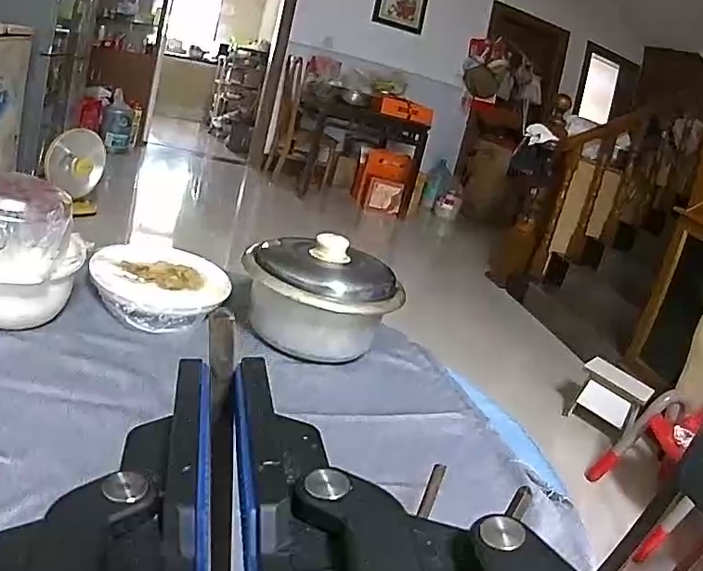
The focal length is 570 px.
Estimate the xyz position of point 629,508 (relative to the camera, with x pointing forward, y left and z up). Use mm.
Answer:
(1624, -951, -732)

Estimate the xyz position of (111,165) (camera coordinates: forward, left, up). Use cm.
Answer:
(358.6, 162.2, 81.5)

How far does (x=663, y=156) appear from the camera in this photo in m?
3.404

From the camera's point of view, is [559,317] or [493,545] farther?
[559,317]

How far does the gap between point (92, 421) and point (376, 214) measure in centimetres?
392.7

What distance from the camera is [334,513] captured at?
0.078m

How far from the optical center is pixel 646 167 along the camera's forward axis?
341.1 centimetres

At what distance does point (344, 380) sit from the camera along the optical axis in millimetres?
704

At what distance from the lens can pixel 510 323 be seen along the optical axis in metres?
2.917

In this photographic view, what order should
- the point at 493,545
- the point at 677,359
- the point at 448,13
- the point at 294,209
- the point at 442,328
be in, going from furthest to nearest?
the point at 448,13
the point at 294,209
the point at 442,328
the point at 677,359
the point at 493,545

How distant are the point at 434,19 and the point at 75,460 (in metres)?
5.110

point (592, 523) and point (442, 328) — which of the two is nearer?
point (592, 523)

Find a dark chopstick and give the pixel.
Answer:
(220, 334)

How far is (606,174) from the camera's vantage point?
131.23 inches

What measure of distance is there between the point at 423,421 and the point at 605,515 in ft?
4.253

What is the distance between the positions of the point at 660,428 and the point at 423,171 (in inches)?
151.61

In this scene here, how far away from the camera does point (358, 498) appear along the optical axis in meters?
0.082

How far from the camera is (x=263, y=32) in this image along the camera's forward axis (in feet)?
15.423
